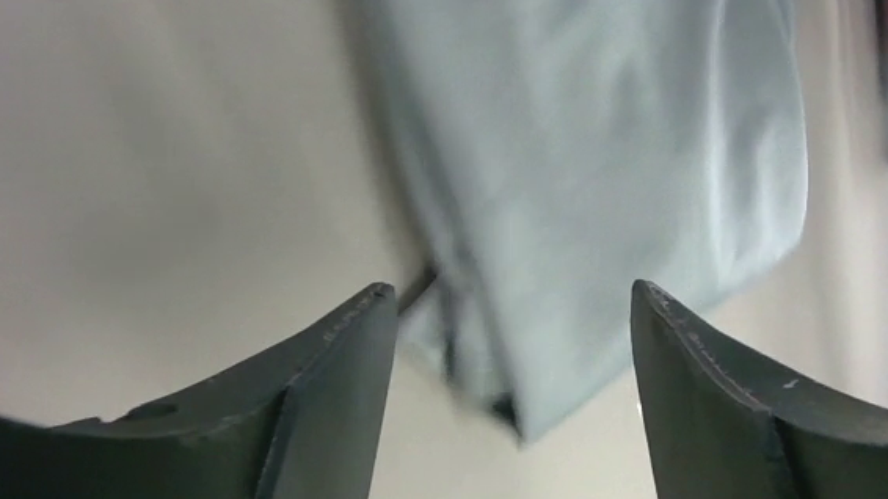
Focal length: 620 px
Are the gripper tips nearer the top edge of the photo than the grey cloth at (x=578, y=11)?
no
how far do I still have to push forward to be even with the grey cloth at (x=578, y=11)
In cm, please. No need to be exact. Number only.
11
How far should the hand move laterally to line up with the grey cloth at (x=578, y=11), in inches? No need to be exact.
1 to the right
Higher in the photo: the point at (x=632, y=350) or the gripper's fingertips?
the gripper's fingertips
